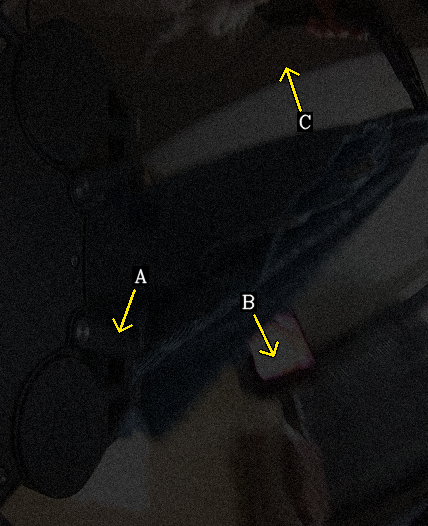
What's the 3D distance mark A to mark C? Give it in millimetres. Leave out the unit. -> 686
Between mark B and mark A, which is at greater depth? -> mark B
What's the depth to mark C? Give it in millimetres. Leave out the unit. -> 467
